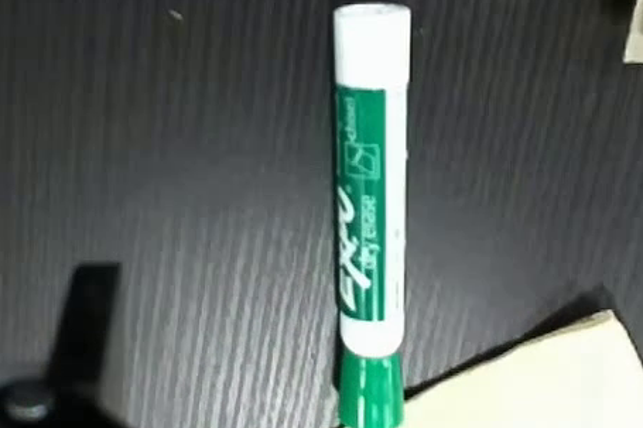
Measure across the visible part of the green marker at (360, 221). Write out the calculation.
Actual size ≈ 1.8 cm
Edge pixels: (335, 221), (404, 221)
Size in the image = 404 - 335 = 69 px
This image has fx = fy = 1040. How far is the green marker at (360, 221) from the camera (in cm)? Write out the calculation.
Distance from the camera = focal length * actual size / size in the image = 1040 * 1.8 / 69 = 27.1 cm
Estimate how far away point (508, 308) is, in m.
0.290
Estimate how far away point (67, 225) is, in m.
0.279
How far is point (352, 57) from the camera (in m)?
0.251
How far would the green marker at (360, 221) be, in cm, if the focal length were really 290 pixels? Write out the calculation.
Distance from the camera = focal length * actual size / size in the image = 290 * 1.8 / 69 = 7.6 cm
